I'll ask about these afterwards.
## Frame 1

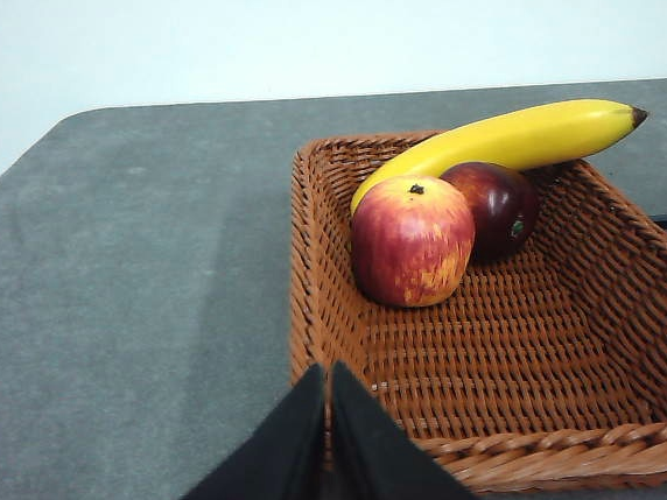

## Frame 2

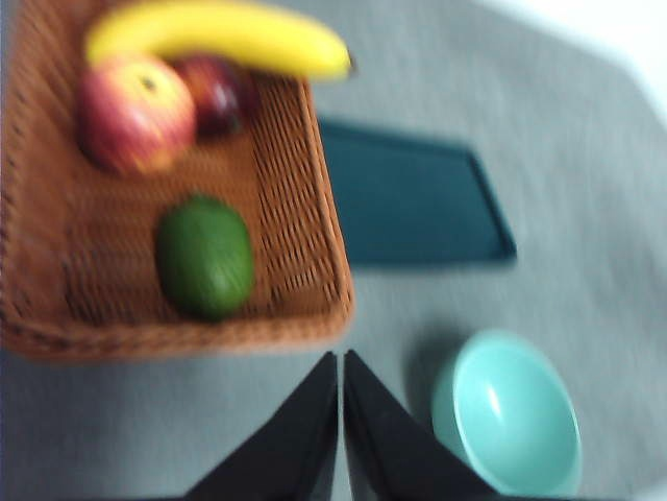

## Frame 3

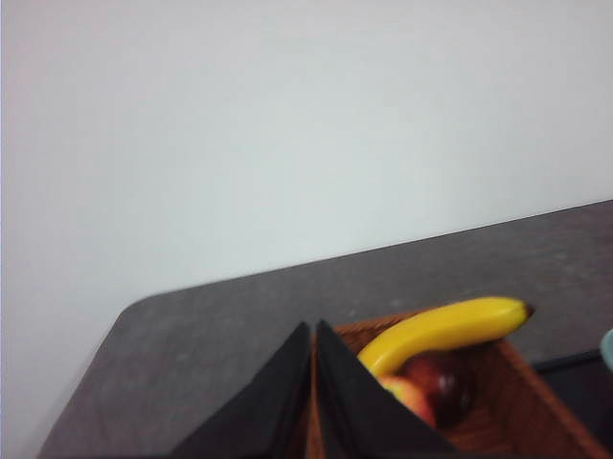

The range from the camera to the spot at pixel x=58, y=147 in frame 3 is 65.4 cm.
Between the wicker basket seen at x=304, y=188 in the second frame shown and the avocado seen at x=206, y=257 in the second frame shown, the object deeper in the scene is the wicker basket.
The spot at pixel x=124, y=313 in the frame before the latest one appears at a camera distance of 28.7 cm.
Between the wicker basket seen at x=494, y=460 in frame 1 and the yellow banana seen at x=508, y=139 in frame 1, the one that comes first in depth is the wicker basket.
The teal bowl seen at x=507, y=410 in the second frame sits 39.9 cm from the camera.
